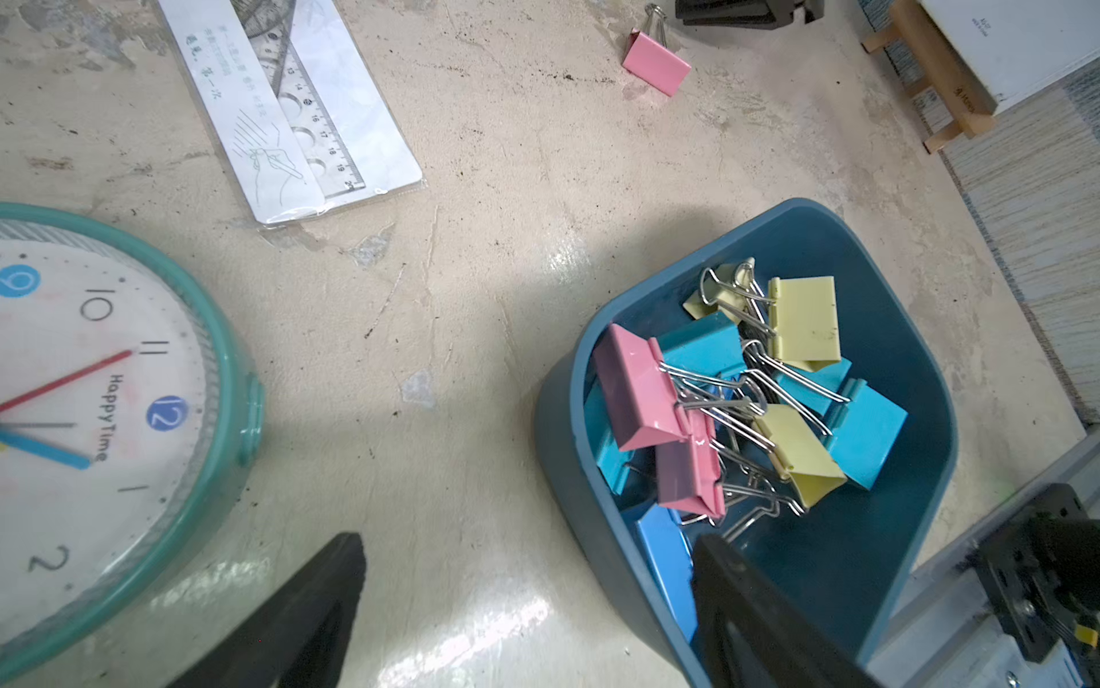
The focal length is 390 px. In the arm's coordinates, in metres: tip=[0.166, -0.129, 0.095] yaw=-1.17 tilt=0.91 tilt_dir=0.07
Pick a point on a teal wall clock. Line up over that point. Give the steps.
Teal wall clock: pixel (89, 417)
Where the gripper would land: (470, 531)
Gap right in the image: about -0.115 m
Gap up in the image: about 0.031 m
Image right, in the arm's axes = (cos(yaw), sin(yaw)) = (cos(-1.17), sin(-1.17)) = (0.390, -0.921)
Image up, in the arm's axes = (-sin(yaw), cos(yaw)) = (0.921, 0.390)
Move = gap right * image right + gap up * image up = -0.115 * (0.390, -0.921) + 0.031 * (0.921, 0.390) = (-0.016, 0.118) m
Goal = tip + move = (0.166, -0.129) + (-0.016, 0.118) = (0.150, -0.011) m
Distance to move = sqrt((-0.016)^2 + 0.118^2) = 0.119 m
Already lined up (within 0.02 m)? 0.119 >= 0.02, so no
